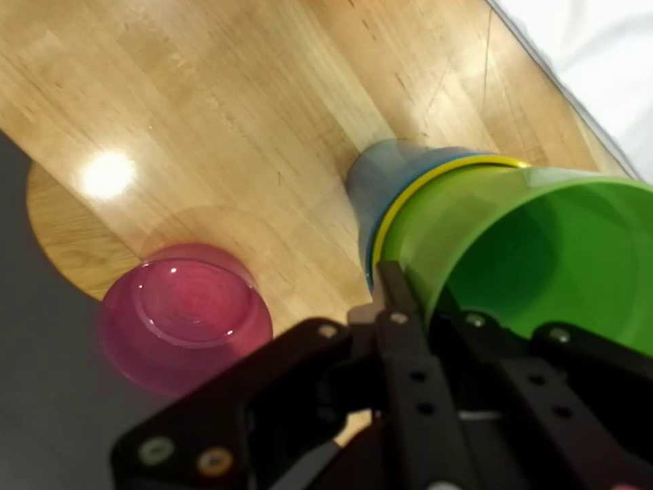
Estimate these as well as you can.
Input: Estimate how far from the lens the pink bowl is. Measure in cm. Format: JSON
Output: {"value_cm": 39.0}
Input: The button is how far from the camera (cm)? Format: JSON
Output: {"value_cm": null}
